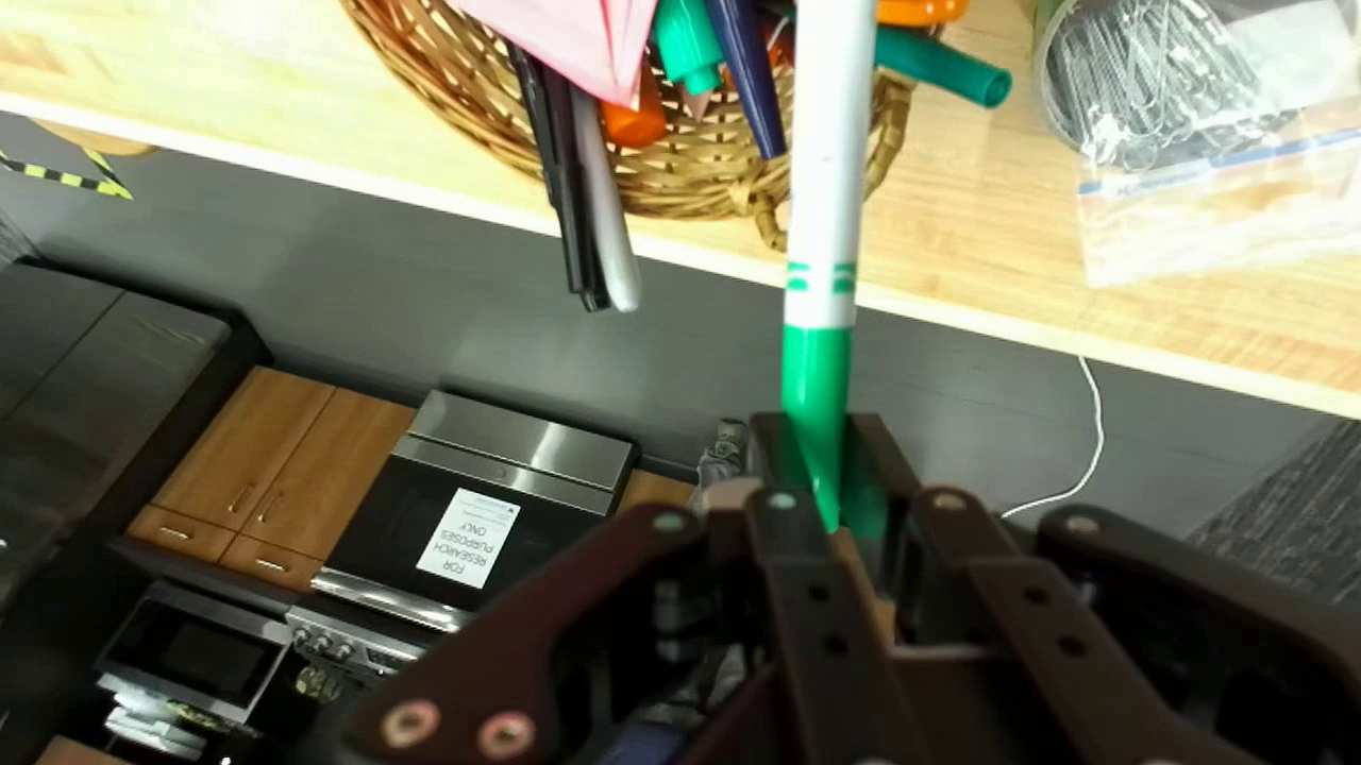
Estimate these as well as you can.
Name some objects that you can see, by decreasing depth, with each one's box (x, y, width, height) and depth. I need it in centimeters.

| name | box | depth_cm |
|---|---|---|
| stainless steel oven | [312, 391, 326, 240] | 241.7 |
| microwave | [96, 581, 195, 143] | 235.7 |
| clear plastic bag | [1042, 0, 319, 286] | 24.6 |
| black pen | [579, 239, 35, 73] | 24.5 |
| wicker basket | [342, 0, 569, 250] | 24.2 |
| orange marker | [601, 63, 66, 86] | 23.9 |
| white pen | [571, 86, 70, 226] | 23.6 |
| black pen | [508, 44, 91, 250] | 22.6 |
| green marker | [652, 0, 71, 95] | 18.8 |
| dark blue pen | [706, 0, 81, 159] | 18.7 |
| green marker | [875, 27, 137, 81] | 17.8 |

